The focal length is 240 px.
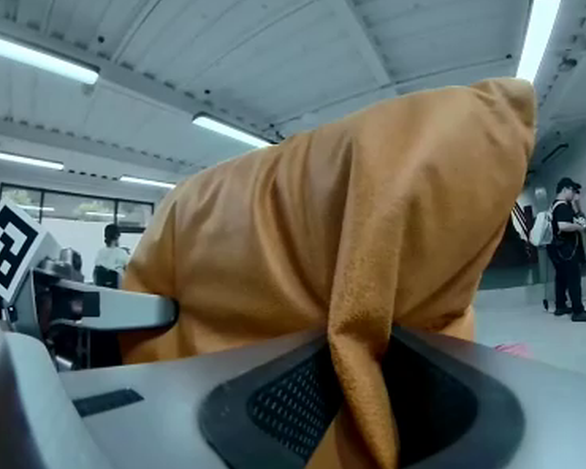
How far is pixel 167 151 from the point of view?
12.136ft

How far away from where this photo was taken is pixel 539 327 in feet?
5.422

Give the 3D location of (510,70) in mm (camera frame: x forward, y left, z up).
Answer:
(1442, -2162, 1733)

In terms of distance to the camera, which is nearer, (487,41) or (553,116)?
(487,41)

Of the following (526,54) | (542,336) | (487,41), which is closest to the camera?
(526,54)

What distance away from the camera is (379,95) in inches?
91.14

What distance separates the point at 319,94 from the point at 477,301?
352.8cm

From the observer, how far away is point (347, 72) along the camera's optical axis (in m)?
1.989

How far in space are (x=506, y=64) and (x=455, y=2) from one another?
41.88 inches

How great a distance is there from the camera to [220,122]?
2357mm

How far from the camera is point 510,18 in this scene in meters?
0.893

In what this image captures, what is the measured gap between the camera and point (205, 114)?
2.220 meters

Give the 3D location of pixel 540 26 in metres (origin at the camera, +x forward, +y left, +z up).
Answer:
(0.599, -1.406, 1.290)

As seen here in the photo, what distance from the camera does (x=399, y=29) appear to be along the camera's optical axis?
4.473 feet

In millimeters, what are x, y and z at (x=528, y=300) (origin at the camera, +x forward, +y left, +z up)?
(2238, -3130, -1054)

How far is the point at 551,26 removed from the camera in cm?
55.3

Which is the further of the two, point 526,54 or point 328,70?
point 328,70

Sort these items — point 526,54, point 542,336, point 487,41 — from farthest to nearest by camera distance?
1. point 542,336
2. point 487,41
3. point 526,54

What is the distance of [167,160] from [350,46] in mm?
3629

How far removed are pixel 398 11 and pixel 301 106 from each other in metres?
1.592

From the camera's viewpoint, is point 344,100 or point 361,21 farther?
point 344,100

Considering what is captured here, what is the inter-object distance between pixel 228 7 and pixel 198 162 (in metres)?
3.160

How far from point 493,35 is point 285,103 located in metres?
2.277
